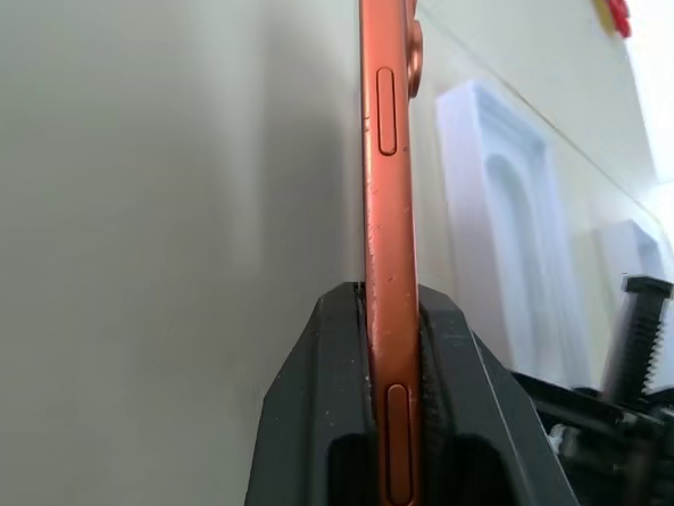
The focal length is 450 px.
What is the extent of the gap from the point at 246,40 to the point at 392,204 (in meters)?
0.106

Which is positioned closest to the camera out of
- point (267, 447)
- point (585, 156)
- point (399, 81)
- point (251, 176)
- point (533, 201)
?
point (267, 447)

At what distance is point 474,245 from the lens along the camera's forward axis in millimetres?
207

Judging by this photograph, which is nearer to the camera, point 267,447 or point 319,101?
point 267,447

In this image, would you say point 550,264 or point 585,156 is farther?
point 585,156

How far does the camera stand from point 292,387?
6.2cm

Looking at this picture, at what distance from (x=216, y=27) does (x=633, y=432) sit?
18.5cm

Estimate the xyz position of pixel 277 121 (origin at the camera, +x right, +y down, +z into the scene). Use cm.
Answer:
(-2.0, -4.5, 15.3)

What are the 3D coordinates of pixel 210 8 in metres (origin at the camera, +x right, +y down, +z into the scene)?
(-0.041, -0.079, 0.143)

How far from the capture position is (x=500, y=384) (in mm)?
63

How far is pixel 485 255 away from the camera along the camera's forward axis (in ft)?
0.666

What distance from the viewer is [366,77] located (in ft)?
0.266

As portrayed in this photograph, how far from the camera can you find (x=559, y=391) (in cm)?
15.1

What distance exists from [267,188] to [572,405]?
0.123m

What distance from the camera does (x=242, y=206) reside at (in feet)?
0.441

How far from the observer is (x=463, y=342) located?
69 mm

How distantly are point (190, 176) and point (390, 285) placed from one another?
7.8 centimetres

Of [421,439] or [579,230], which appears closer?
[421,439]

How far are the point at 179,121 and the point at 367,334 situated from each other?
0.090 m

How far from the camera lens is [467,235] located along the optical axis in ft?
0.689

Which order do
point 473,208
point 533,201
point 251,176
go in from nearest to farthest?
1. point 251,176
2. point 473,208
3. point 533,201

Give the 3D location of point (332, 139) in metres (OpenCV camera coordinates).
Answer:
(-0.002, -0.043, 0.170)

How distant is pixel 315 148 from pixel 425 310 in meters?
0.101
